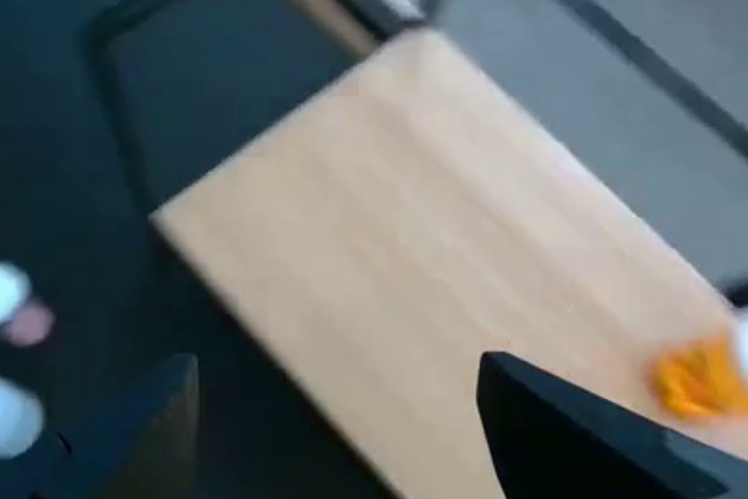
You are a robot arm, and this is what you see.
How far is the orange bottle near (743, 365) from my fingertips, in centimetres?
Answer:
21.9 centimeters.
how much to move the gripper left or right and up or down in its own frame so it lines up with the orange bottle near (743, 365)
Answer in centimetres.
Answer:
Right 17.0 centimeters; down 6.2 centimeters.
